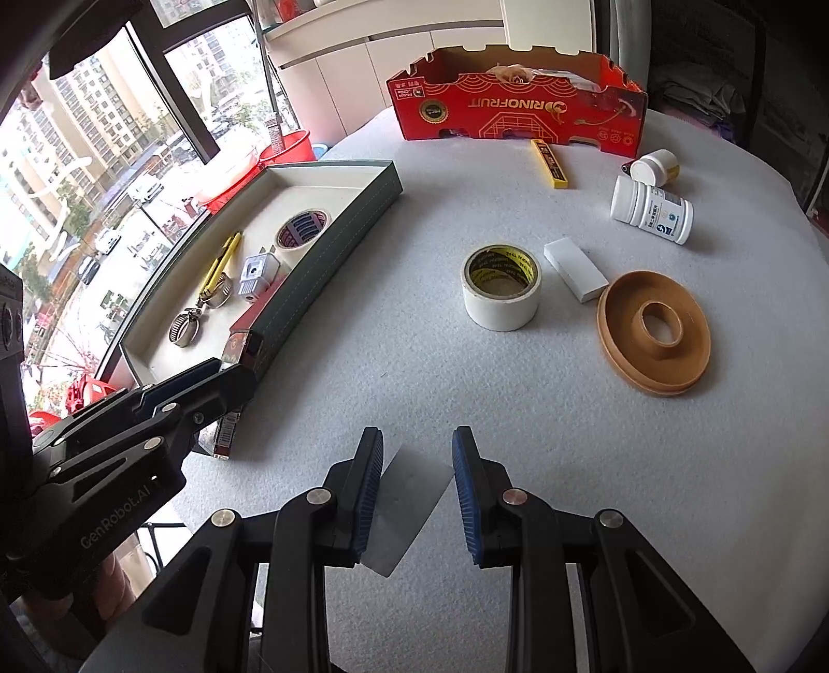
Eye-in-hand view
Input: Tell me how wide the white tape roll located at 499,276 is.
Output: 4.3 cm
